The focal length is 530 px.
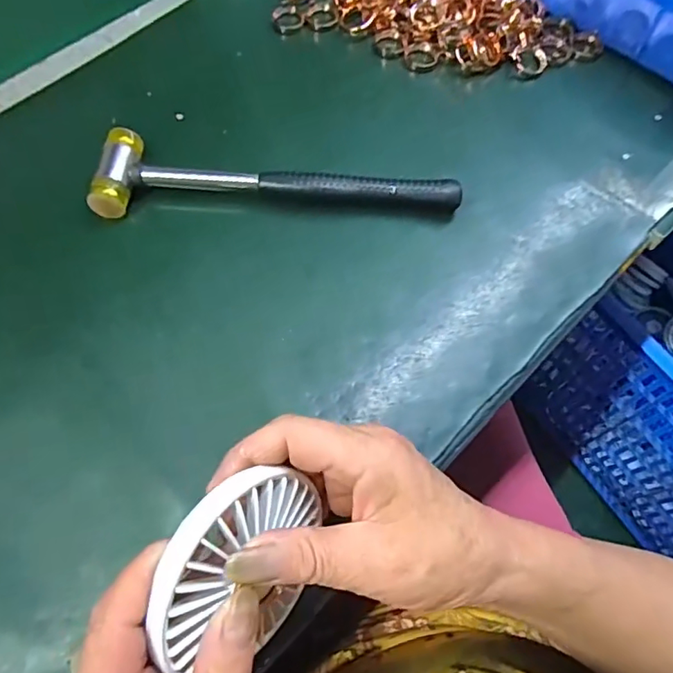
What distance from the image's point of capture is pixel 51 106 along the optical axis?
15.81 inches

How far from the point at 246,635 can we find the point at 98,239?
0.272 meters

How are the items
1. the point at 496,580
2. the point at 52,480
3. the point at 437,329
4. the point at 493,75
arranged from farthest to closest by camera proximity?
the point at 493,75, the point at 437,329, the point at 52,480, the point at 496,580

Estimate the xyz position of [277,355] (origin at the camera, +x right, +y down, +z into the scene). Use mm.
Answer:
(-35, 11, 315)

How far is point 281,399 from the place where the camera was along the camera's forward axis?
0.301m

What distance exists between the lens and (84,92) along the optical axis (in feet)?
1.323

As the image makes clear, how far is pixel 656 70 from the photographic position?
40.5cm

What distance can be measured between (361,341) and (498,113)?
0.224m

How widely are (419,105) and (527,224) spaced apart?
13.2 centimetres

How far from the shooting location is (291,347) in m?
0.318

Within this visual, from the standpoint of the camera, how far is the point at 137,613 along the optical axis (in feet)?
0.601

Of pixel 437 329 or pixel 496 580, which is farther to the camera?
pixel 437 329

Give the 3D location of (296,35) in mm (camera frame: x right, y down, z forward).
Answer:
(-33, -250, 436)

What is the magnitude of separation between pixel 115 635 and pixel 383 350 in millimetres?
199

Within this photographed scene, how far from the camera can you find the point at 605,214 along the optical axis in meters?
0.355

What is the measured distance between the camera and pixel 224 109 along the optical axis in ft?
1.322

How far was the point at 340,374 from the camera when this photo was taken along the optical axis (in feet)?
1.017

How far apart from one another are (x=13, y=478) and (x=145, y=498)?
76 mm

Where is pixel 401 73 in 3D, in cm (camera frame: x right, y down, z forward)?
(5.2, -20.9, 41.9)

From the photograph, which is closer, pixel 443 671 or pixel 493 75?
pixel 443 671

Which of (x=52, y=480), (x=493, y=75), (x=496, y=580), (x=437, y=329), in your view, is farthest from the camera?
(x=493, y=75)

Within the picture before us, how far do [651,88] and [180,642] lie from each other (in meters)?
0.480

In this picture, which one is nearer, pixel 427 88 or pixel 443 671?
pixel 443 671
